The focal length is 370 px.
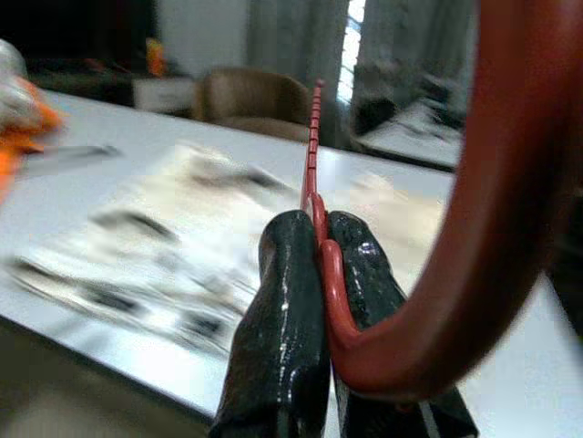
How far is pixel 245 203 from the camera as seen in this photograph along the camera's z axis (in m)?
0.53

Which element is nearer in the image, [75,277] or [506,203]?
[506,203]

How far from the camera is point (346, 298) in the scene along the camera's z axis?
6.5cm

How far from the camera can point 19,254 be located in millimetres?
391

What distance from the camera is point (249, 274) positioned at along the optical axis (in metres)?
0.38

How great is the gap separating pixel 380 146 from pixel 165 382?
80.1cm

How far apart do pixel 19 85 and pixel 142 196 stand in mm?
329

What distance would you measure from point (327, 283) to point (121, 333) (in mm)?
294

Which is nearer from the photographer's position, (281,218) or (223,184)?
(281,218)

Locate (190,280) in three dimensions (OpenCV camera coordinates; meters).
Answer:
(-0.098, 0.063, 0.361)

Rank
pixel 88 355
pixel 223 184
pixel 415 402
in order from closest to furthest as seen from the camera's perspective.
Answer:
pixel 415 402 → pixel 88 355 → pixel 223 184

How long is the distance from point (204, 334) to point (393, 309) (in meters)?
0.28

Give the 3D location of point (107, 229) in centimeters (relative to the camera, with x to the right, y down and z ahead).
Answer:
(-21.2, 1.6, 42.4)

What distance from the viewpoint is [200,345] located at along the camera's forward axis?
0.30m

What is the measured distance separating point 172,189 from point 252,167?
4.87 inches

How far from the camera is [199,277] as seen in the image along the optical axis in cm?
36.4

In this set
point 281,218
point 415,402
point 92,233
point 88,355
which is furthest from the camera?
point 92,233

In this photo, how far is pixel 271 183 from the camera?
1.823 ft

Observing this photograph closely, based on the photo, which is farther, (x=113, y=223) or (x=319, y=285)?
(x=113, y=223)

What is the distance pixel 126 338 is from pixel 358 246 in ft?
0.94

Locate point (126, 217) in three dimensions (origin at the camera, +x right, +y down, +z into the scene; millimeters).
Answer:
(-199, 2, 445)

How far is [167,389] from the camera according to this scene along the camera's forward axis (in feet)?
0.88

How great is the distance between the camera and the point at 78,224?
0.44m
